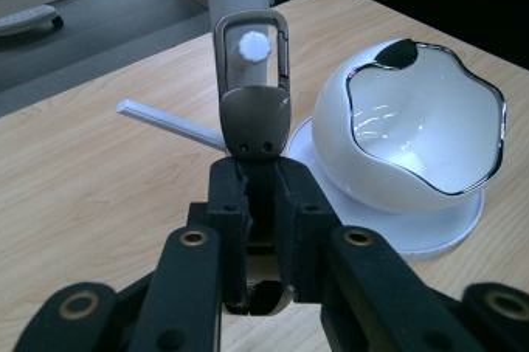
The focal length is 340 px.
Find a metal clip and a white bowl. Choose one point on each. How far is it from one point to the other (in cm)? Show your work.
Metal clip: pixel (252, 89), depth: about 11.0 cm
White bowl: pixel (419, 126), depth: about 29.4 cm
Offset in the image plane: about 16.5 cm
Depth offset = 29.4 - 11.0 = 18.4 cm
Distance = sqrt(offset in the image plane^2 + depth offset^2) = sqrt(16.5^2 + 18.4^2) = 24.7 cm
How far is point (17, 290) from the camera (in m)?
0.261
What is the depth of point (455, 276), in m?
0.250
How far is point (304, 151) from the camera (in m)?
0.320
